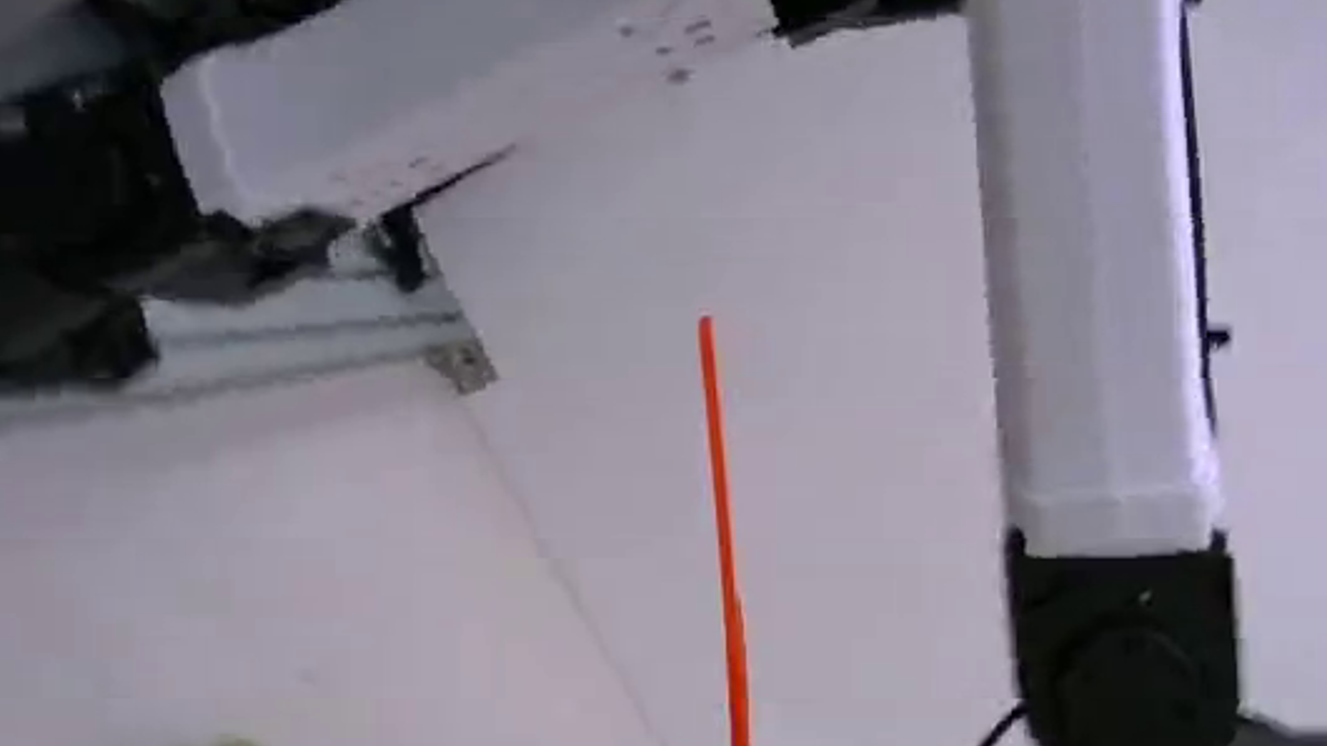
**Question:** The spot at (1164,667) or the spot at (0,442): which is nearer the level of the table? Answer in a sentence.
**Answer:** The one that's lower is the spot at (0,442).

